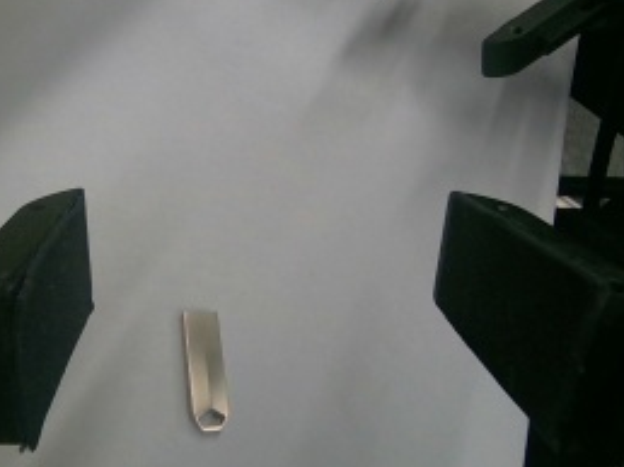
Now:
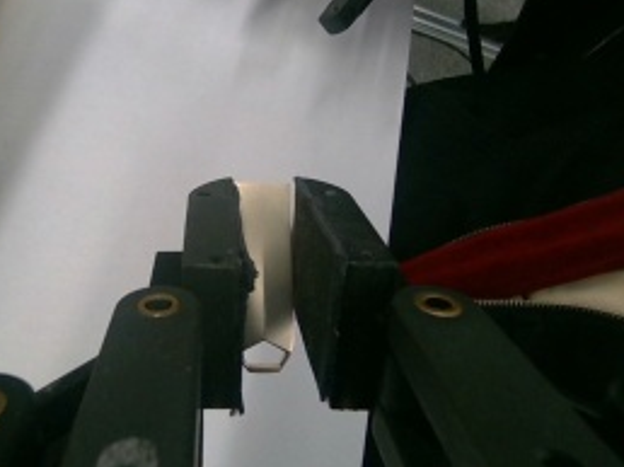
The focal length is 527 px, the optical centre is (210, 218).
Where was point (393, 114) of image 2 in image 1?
hidden
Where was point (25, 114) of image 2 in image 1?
[5, 85]
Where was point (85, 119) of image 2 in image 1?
[97, 118]
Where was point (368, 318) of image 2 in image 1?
on the gripper
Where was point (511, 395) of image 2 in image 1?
on the gripper
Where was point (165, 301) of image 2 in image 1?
on the gripper
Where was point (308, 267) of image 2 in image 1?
on the gripper
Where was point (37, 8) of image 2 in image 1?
out of view
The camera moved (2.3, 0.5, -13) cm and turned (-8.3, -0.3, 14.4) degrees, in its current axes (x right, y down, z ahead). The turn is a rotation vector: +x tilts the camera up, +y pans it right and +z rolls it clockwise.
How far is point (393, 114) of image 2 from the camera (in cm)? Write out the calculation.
In image 1: hidden, so can't triangulate
Estimated depth: about 38.0 cm
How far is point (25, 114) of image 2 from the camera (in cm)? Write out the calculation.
In image 1: (5, 85)
Lens distortion: small
Without the rotation = (5, 85) rotated by (8.3, 0.3, -14.4) degrees = (-38, 60)
Parallax in x = -38 - 25 = -63 px
Pixels from centre = -38 - 210 = -248 px
Depth = (focal length * move right - pixels from centre * move ahead) / parallax = (527 * 2.3 - (-248) * (-13)) / (-63) = (1212.1 - 3224) / (-63) = -2011.9 / (-63) = 31.9 cm
